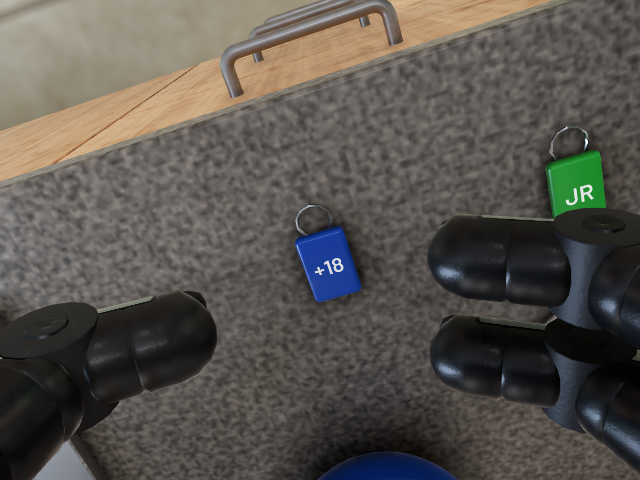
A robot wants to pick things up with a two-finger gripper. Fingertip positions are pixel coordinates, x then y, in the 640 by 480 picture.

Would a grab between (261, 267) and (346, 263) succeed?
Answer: No

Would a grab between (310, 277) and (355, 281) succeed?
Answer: No

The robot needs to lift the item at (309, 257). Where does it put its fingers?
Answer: [[289, 273], [368, 250]]

